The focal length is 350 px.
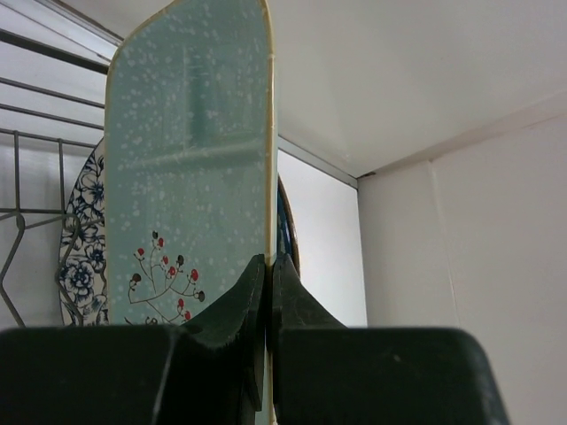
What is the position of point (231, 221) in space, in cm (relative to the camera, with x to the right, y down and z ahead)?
(-2.6, 0.3, 17.4)

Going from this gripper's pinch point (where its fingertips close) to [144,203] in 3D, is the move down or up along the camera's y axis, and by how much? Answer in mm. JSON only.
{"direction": "up", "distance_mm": 26}

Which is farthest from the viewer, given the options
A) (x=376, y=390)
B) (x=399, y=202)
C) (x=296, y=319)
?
(x=399, y=202)

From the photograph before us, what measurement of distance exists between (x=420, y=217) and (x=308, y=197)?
10.06 inches

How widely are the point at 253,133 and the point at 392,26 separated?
1.142ft

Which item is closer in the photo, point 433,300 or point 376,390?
point 376,390

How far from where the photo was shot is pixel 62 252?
28.1 cm

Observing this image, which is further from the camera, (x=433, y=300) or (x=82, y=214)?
(x=433, y=300)

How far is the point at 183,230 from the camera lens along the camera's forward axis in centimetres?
19.4

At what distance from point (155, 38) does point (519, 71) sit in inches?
21.14

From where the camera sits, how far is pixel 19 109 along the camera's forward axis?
29.5cm

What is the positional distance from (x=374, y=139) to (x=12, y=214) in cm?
56.3

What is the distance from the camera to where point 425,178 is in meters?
0.718

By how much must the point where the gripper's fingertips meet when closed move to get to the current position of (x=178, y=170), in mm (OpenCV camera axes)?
(-53, -44, 42)

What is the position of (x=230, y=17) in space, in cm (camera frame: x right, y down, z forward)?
(-2.5, -9.1, 16.0)

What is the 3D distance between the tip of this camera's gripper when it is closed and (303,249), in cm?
41.6

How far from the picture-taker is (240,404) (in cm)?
6.5

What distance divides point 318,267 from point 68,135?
400mm

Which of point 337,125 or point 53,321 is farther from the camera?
point 337,125

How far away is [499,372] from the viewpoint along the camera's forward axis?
22.06 inches

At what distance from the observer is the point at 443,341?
0.107 feet

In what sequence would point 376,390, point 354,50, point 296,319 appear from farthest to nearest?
point 354,50, point 296,319, point 376,390

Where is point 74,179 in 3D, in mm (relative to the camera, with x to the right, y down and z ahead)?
(-194, -33, 319)

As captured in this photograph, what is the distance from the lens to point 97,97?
354 millimetres

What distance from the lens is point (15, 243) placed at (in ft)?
0.901

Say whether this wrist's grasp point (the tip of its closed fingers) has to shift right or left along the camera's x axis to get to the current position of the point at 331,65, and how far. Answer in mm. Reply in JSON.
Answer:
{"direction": "right", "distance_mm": 68}

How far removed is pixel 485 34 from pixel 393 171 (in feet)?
1.170
